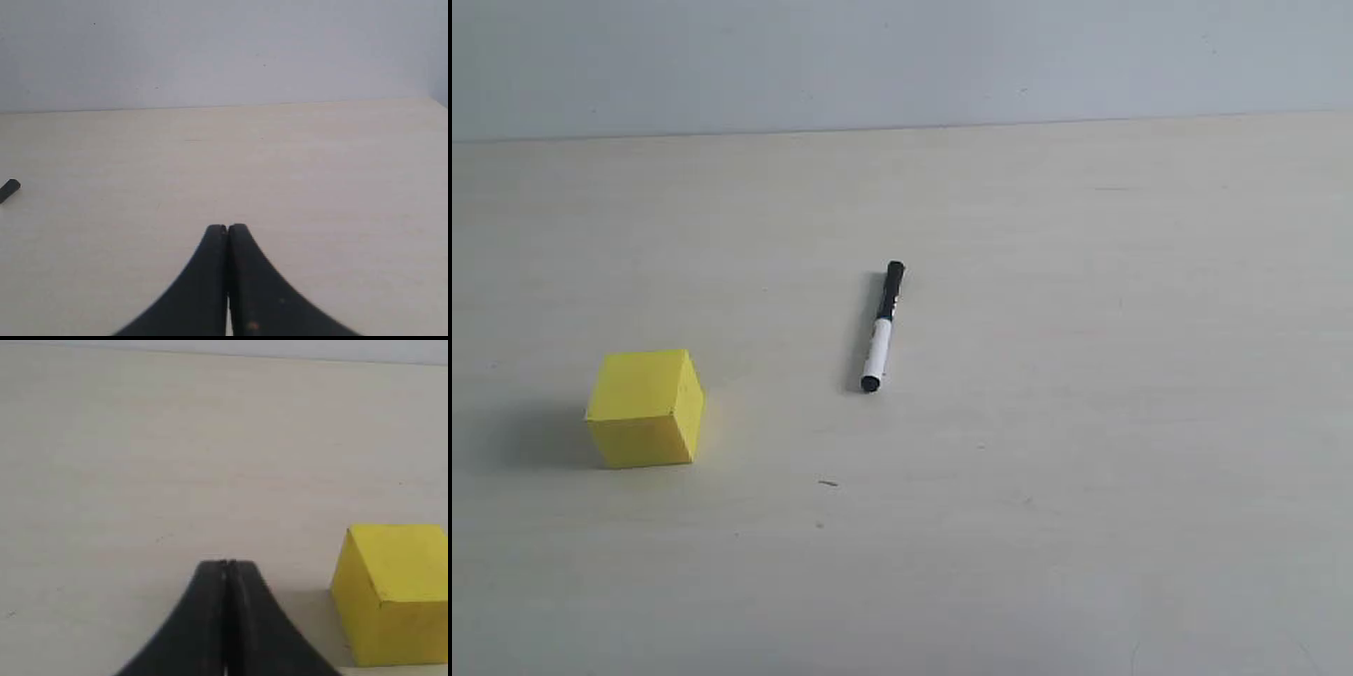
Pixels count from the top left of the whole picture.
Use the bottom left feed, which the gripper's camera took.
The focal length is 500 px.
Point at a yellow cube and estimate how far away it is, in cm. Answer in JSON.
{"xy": [405, 594], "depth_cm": 26.9}
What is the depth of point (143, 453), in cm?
46.7
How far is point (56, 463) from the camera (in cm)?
44.5
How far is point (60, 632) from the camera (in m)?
0.305
